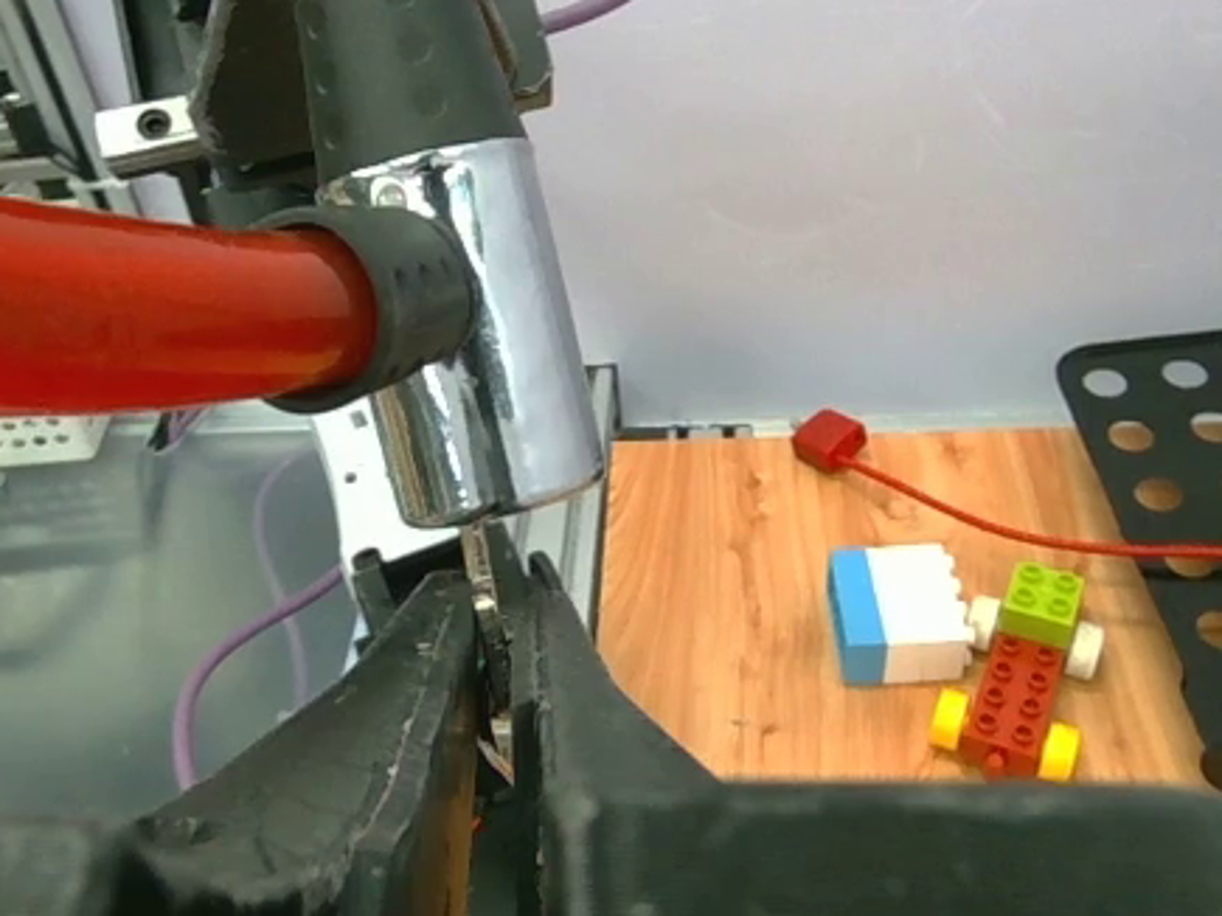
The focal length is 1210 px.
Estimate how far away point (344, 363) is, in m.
0.097
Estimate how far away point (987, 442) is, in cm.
71.8
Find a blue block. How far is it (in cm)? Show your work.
Position in the image: (861, 642)
Edges: (842, 552), (869, 684)
Size in pixels = sqrt((869 - 842)^2 + (684 - 552)^2) = 135 px
Physical size ≈ 6.8 cm
Distance from the camera = focal length * physical size / size in pixels = 1210 * 6.8 / 135 = 60.9 cm
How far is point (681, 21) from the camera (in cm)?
65.0
